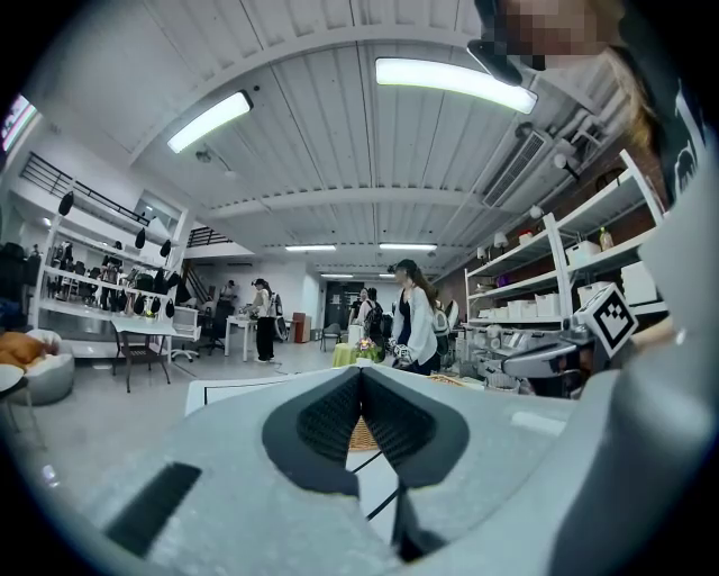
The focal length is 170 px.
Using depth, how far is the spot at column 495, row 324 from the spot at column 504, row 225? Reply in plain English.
About 6.7 ft.
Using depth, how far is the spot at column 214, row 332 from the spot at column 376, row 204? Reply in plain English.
About 13.9 ft.
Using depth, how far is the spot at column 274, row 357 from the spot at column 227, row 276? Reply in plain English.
About 12.2 ft.
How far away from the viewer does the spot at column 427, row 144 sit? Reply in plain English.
Close to 5.2 ft.
